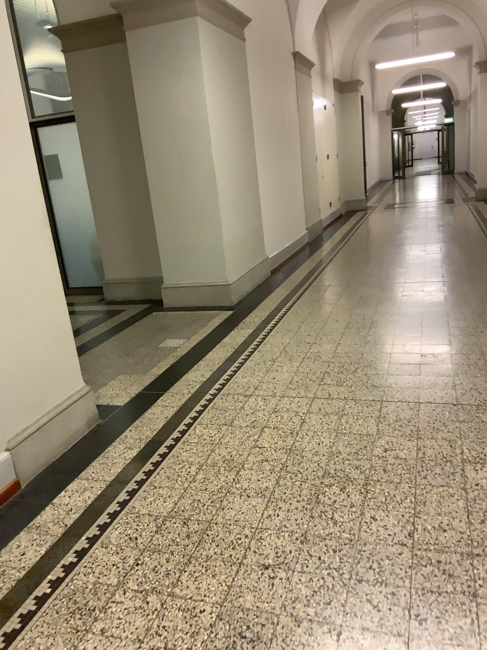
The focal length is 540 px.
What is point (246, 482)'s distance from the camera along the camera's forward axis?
2.48 m

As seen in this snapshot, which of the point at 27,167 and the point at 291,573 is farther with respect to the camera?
the point at 27,167

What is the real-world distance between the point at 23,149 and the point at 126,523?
187 cm

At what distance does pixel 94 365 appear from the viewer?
4160mm

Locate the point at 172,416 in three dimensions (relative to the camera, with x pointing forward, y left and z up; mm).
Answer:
(3223, 418, -588)

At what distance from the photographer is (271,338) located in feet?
14.5

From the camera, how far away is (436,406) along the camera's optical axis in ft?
9.83

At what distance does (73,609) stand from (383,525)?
1168 millimetres

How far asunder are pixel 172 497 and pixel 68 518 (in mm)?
453

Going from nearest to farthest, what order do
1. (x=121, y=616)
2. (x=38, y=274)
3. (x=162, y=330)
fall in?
(x=121, y=616), (x=38, y=274), (x=162, y=330)

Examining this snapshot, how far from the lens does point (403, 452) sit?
2.58 metres

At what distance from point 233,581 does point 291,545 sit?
27 centimetres

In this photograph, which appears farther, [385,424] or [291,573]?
[385,424]

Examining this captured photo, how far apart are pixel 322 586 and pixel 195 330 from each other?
3.20 metres

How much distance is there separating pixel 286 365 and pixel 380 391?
0.77 meters

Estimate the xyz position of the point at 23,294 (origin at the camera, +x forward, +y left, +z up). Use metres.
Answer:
(2.74, 1.11, 0.12)

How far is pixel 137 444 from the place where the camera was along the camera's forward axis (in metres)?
2.93

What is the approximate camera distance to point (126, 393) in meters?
3.62

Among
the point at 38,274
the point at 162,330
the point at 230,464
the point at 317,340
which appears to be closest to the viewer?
the point at 230,464

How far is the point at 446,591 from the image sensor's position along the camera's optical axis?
1763mm

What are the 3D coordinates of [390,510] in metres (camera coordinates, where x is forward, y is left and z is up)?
(2.17, -0.60, -0.78)

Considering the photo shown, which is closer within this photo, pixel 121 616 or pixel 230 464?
pixel 121 616

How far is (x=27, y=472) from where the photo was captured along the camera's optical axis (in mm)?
2691
